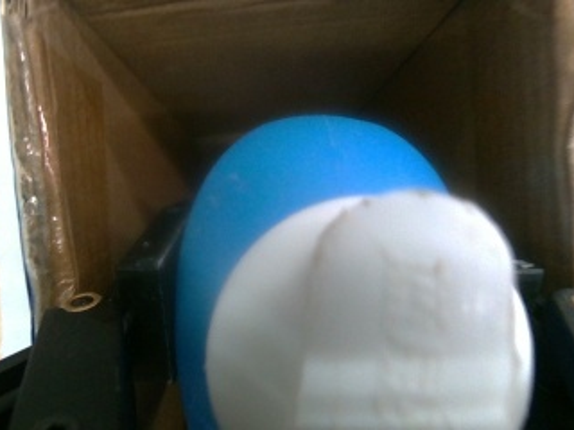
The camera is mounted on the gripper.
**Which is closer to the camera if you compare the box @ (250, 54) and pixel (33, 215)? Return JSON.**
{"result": "pixel (33, 215)"}

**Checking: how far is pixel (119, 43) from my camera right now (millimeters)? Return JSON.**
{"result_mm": 93}

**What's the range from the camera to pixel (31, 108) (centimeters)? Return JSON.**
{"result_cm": 6.4}

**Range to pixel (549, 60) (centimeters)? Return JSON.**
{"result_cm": 7.3}

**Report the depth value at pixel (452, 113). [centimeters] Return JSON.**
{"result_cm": 10.7}

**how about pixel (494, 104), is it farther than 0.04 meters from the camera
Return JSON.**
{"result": true}

